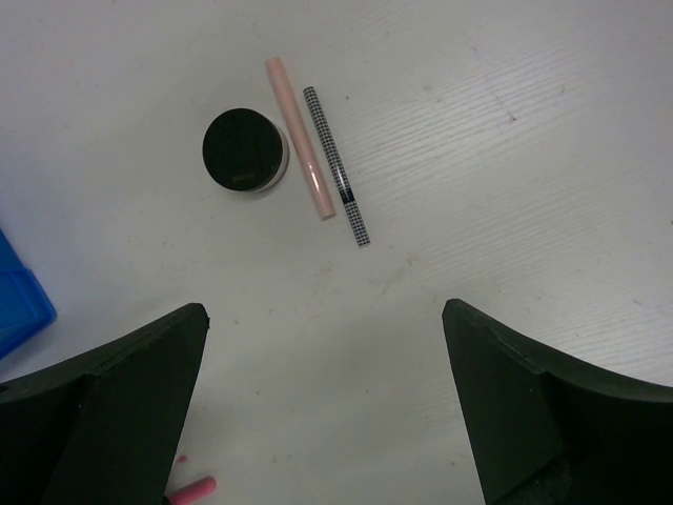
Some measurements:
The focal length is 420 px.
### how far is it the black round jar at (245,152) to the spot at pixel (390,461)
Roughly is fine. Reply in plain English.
About 0.27 metres apart.

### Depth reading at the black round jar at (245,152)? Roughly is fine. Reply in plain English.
It's 0.31 metres away.

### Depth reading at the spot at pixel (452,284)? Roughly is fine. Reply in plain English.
Its depth is about 0.32 metres.

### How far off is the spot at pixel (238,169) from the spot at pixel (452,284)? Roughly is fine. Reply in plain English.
Best guess: 0.18 metres.

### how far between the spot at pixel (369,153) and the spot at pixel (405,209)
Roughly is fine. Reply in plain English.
I get 0.05 metres.

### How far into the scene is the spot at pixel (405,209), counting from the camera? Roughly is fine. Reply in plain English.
That's 0.32 metres.

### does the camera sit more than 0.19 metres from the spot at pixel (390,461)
yes

